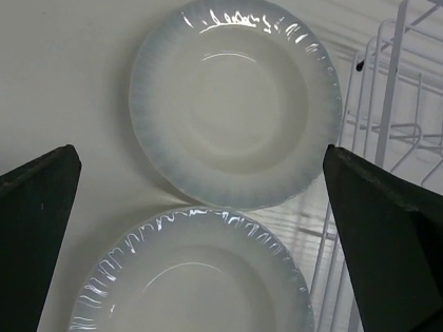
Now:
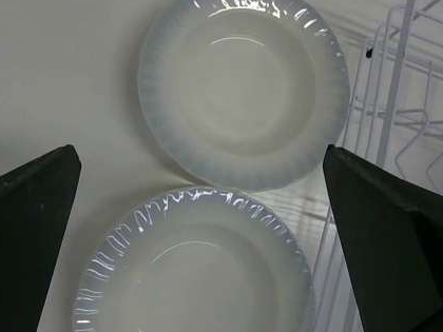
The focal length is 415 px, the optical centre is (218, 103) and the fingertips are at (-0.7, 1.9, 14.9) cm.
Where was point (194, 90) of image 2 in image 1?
[186, 107]
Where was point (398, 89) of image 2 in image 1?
[392, 102]
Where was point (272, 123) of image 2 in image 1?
[266, 140]
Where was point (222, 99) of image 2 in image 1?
[214, 116]
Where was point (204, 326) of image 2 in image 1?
out of view
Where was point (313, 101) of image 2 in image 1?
[306, 116]
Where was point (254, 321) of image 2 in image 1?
out of view
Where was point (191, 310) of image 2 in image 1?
out of view
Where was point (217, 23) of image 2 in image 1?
[208, 40]
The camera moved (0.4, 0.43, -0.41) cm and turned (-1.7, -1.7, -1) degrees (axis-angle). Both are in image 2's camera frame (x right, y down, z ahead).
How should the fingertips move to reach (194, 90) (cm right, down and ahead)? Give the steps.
Match in image 1: (186, 107)
Lens distortion: small
With the camera's turn undone = (186, 107) rotated by (1.7, 1.7, 1) degrees = (198, 94)
Disparity in x = 198 − 194 = 4 px, too small to triangulate
Estimated depth ≈ 35.3 cm
Right of the camera = (x − centre x) × depth / focal length = (194 − 218) × 35.3 / 415 = -2.0 cm
Down from the camera = (y − centre y) × depth / focal length = (90 − 103) × 35.3 / 415 = -1.1 cm
Offset = (right, down, depth) − fingertips = (-2.0, -1.1, 35.3) − (-0.7, 1.9, 14.9) = (-1.3, -3.0, 20.4) cm
Between the fingers? no
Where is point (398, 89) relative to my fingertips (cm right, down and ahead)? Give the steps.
Match in image 1: (392, 102)
Lens distortion: small
With the camera's turn undone = (392, 102) rotated by (1.7, 1.7, 1) degrees = (407, 93)
Disparity in x = 407 − 398 = 9 px, too small to triangulate
Estimated depth ≈ 33.1 cm
Right of the camera ≈ 14.5 cm
Down from the camera ≈ -1.2 cm
Offset = (right, down, depth) − fingertips = (14.5, -1.2, 33.1) − (-0.7, 1.9, 14.9) = (15.2, -3.1, 18.2) cm
Between the fingers? no
